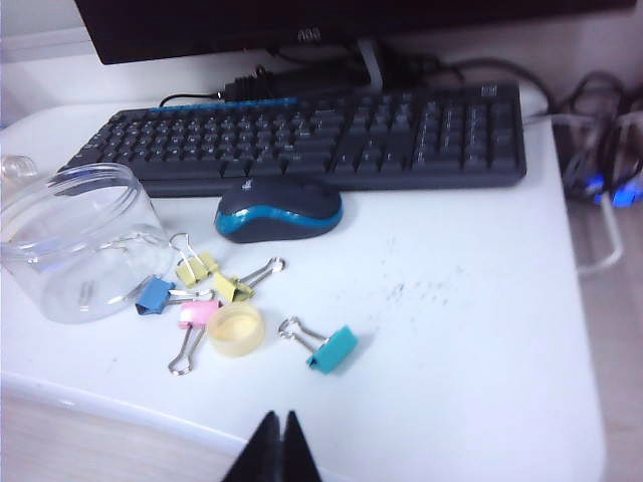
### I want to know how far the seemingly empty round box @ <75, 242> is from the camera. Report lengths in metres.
0.287 metres

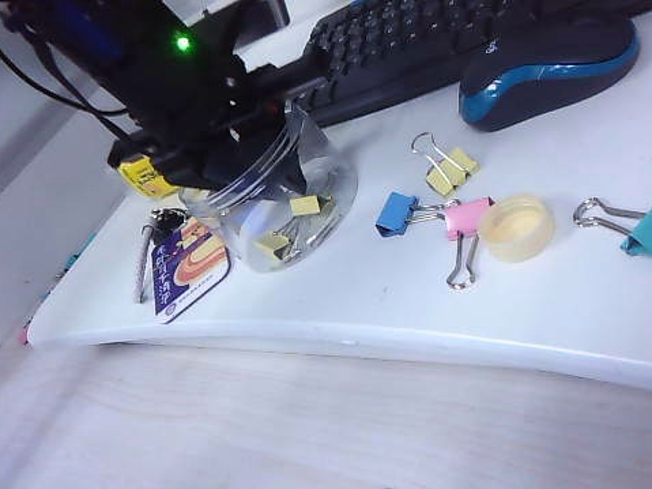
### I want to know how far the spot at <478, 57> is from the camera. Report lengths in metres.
0.349 metres

